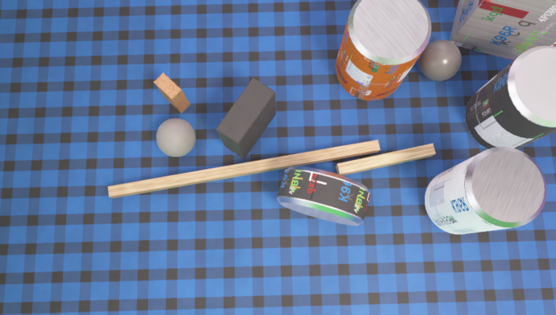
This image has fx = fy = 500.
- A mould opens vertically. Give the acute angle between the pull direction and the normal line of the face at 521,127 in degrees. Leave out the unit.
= 90
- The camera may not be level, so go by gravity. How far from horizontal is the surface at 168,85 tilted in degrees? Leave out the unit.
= 0
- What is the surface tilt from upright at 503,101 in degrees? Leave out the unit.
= 0
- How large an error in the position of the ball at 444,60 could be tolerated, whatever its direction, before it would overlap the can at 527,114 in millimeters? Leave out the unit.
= 29
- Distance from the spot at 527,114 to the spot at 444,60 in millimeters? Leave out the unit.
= 111
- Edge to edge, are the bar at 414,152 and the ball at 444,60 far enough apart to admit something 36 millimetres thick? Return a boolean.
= true
